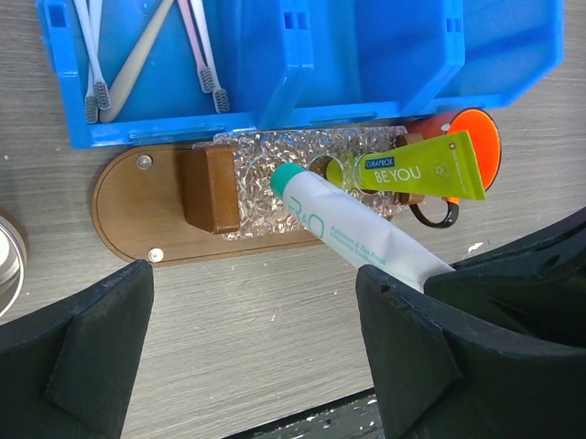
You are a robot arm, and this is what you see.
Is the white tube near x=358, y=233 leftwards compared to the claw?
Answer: no
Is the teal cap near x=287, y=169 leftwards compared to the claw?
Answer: no
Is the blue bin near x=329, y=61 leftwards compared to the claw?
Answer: no
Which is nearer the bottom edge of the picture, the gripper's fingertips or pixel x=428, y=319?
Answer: Pixel x=428, y=319 is nearer the bottom of the picture than the gripper's fingertips.
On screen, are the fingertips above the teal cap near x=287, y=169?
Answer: No.
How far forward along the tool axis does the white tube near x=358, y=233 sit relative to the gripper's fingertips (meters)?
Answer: Close to 0.055 m.
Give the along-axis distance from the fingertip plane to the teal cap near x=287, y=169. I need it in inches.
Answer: It's 4.7 in.
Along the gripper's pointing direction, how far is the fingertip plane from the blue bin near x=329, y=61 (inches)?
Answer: Around 12.0 in to go.
